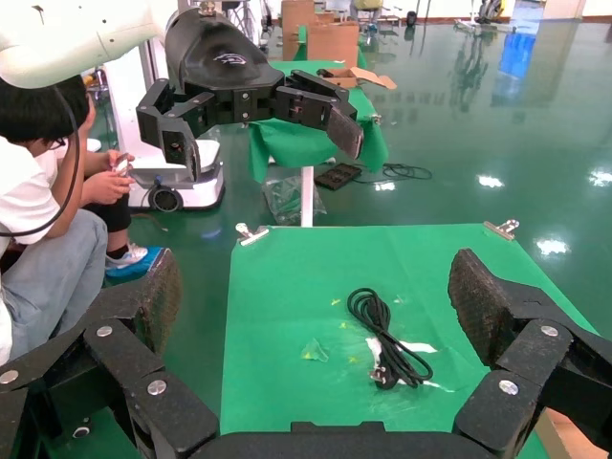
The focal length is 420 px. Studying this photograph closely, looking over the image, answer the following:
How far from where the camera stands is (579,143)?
290.2 cm

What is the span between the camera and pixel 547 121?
3.246 meters

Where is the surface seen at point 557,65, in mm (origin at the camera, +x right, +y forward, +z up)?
(2521, 4292, 1645)

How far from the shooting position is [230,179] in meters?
2.735

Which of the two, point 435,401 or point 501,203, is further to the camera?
point 501,203

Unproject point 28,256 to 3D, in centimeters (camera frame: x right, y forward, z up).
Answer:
(-69.3, 99.9, -6.8)

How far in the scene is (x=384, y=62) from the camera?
14.417ft

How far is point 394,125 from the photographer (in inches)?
125.59

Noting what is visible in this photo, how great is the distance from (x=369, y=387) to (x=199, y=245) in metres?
1.700

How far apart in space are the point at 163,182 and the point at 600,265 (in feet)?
6.990

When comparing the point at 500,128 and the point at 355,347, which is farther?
the point at 500,128

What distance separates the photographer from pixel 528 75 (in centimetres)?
412.9

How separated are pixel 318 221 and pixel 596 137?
2.210m

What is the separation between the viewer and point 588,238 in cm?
201.7

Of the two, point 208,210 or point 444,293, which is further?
point 208,210

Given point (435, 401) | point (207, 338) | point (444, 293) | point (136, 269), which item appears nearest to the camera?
point (435, 401)

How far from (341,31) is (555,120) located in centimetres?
207.9

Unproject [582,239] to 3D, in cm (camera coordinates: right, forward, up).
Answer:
(130.3, 201.7, -4.8)

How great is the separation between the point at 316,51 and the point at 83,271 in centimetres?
160.8

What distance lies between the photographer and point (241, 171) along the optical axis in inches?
110.81

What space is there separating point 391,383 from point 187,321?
50.22 inches

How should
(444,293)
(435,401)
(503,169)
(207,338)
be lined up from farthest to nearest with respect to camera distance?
1. (503,169)
2. (207,338)
3. (444,293)
4. (435,401)

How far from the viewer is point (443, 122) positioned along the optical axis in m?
3.233
